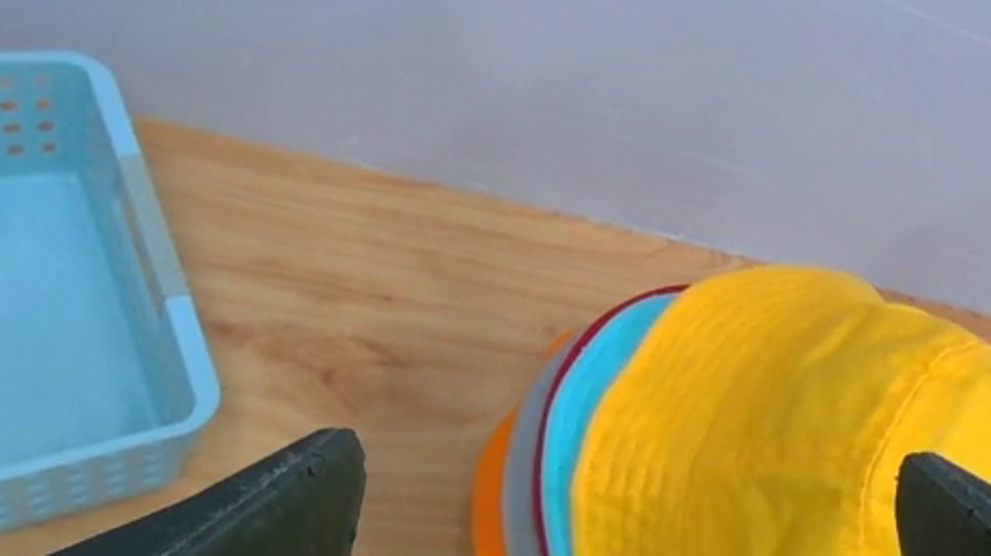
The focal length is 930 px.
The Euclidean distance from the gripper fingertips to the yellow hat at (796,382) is 7in.
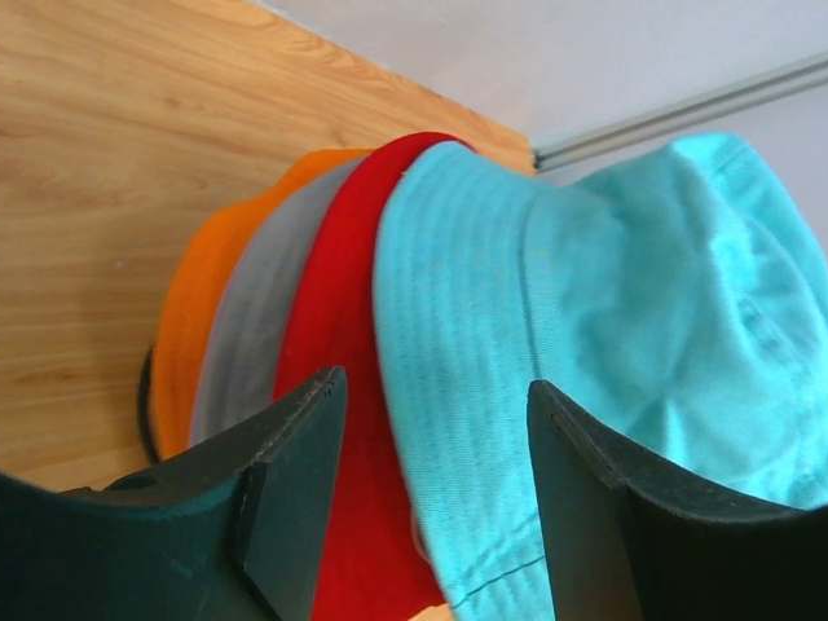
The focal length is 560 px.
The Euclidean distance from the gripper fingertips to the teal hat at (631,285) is 3in.
